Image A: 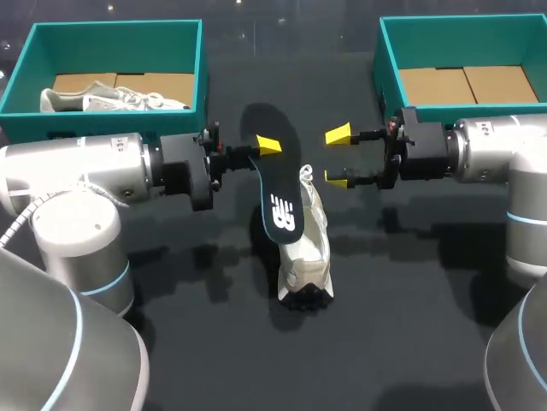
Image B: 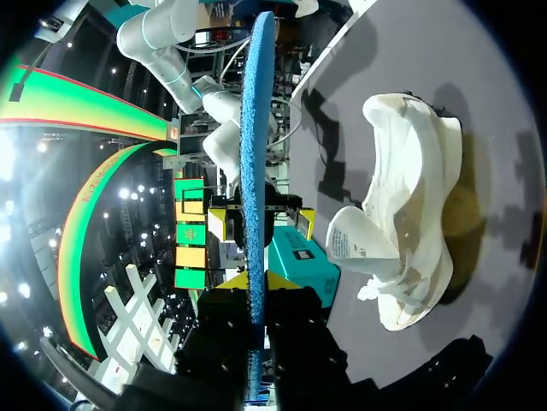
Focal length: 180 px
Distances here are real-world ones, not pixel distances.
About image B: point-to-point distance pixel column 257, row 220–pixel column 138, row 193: 6.6 m
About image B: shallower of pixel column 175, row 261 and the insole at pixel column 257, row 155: The insole at pixel column 257, row 155
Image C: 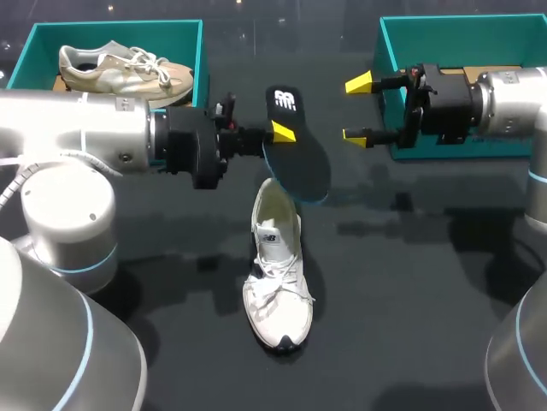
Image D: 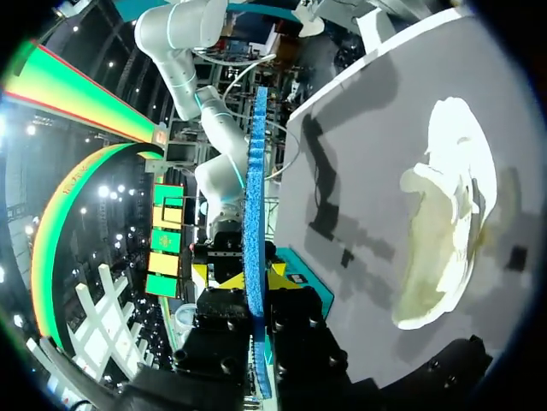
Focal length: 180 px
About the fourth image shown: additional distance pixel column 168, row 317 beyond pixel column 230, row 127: 4.9 m
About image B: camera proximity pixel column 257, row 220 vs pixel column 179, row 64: Pixel column 257, row 220
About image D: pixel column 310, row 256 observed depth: 0.6 m
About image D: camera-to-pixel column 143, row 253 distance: 5.4 m
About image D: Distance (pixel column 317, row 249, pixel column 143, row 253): 7.0 m
